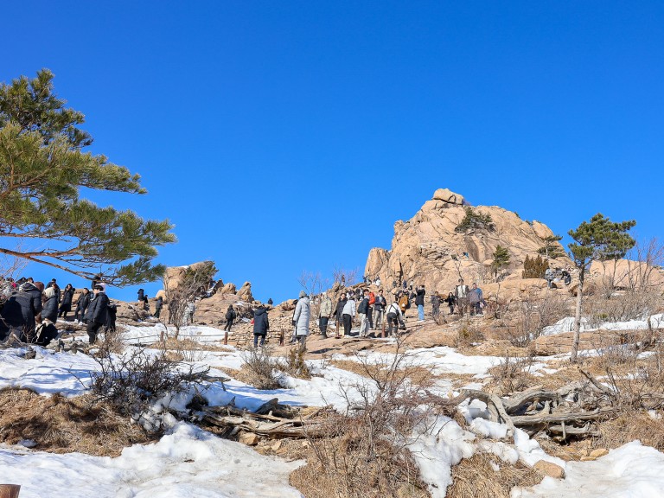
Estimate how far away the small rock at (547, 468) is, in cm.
588.5
